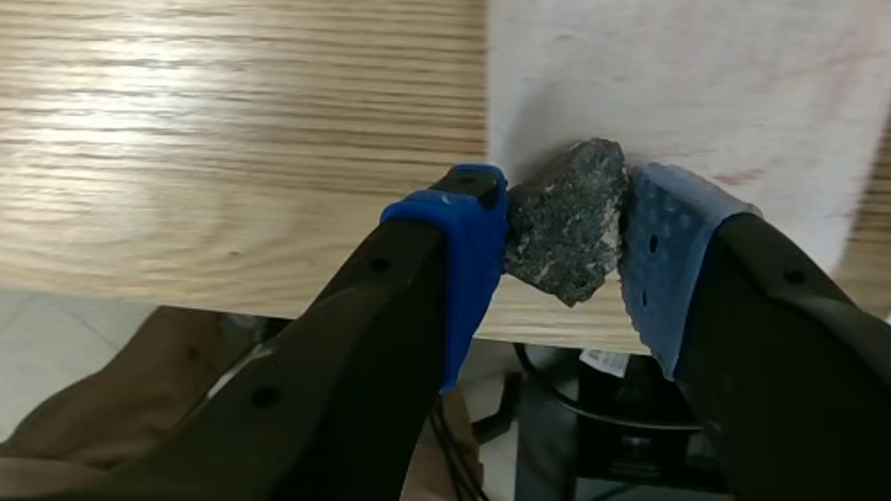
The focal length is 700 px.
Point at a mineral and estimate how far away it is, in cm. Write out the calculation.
Location: (567, 213)
Endpoints: (509, 213), (617, 226)
Size in the image = √((617 - 509)² + (226 - 213)²) = 109 px
Real size ≈ 2.2 cm
Distance from the camera = focal length × real size / size in the image = 700 × 2.2 / 109 = 14.1 cm
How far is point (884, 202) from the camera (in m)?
0.130
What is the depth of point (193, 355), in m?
0.713
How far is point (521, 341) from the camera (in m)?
0.161
